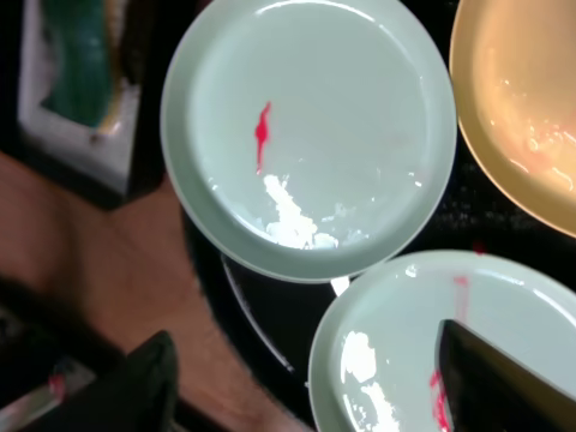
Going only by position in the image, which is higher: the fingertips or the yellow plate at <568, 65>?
the yellow plate at <568, 65>
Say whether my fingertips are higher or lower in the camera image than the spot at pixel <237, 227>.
lower
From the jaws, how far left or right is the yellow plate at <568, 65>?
12.8 centimeters to the right
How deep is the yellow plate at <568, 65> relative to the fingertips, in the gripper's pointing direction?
12.4 centimeters
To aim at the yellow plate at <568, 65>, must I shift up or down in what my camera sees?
up
